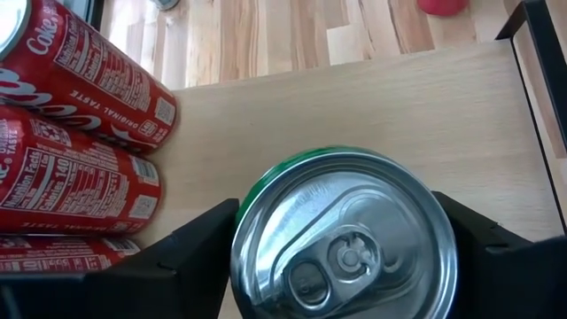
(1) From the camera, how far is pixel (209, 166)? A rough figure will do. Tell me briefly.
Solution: It's 230 mm away.
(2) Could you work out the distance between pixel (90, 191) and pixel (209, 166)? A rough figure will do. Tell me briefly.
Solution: Estimated: 84 mm.
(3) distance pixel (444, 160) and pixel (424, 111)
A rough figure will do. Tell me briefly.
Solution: That's roughly 37 mm.
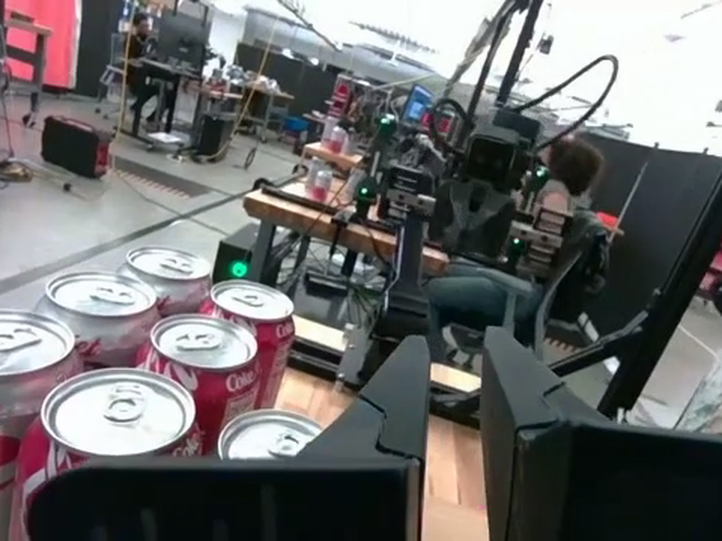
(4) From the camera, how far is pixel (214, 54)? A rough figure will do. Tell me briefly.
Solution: It's 5353 mm away.
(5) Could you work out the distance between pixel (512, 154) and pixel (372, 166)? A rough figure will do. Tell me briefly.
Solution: Estimated: 1664 mm.
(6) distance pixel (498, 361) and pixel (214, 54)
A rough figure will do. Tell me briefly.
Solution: That's roughly 5989 mm.
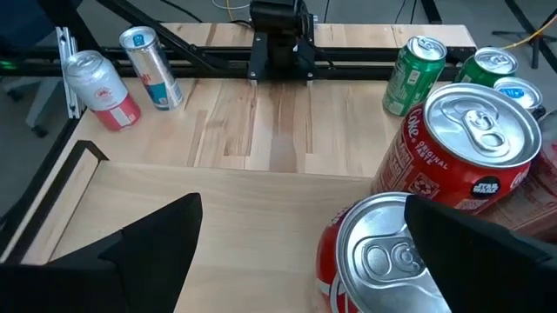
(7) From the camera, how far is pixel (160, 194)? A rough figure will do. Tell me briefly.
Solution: It's 257 mm away.
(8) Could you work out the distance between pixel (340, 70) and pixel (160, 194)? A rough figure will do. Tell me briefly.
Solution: Estimated: 408 mm.
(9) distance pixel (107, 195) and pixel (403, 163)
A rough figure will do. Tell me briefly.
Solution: That's roughly 252 mm.
